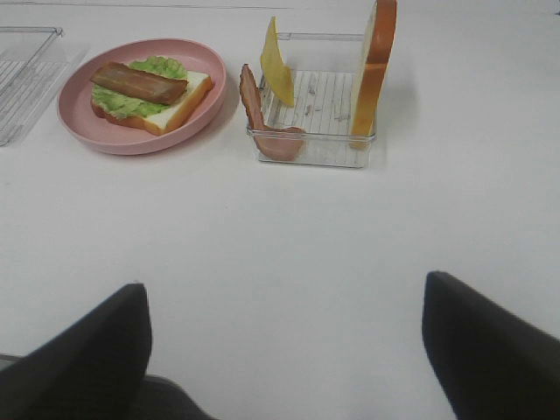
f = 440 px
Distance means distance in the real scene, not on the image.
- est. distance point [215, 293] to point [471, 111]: 361 mm
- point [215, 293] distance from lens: 389 mm
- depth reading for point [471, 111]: 518 mm
